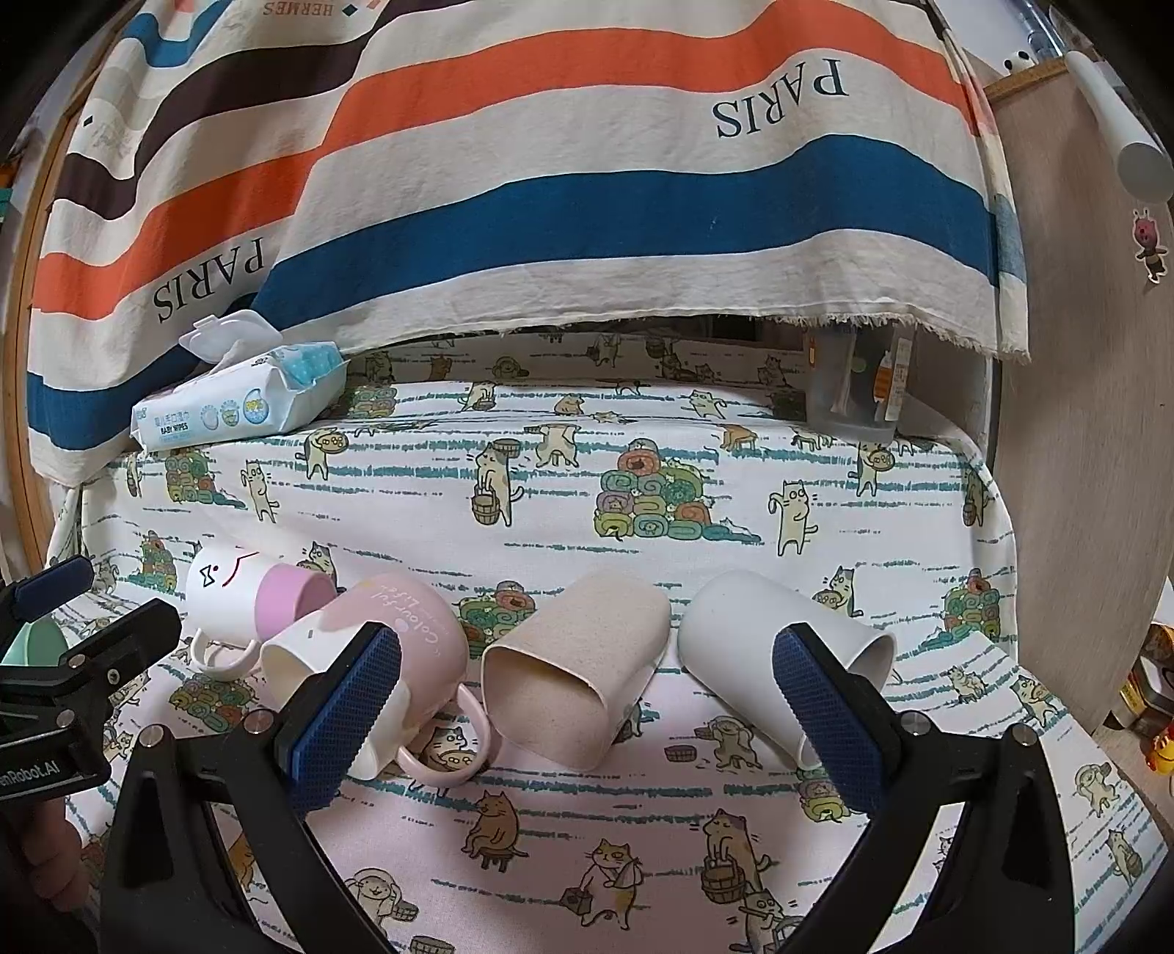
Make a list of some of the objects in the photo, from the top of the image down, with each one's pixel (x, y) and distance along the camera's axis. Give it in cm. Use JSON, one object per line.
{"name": "clear plastic container", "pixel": [858, 376], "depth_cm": 25.8}
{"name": "baby wipes pack", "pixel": [258, 384], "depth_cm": 25.8}
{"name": "white mug", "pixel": [240, 598], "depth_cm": 23.1}
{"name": "white mug", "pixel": [728, 632], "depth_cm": 23.2}
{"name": "beige cup", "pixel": [576, 641], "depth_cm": 20.3}
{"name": "white mug", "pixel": [434, 651], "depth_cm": 20.6}

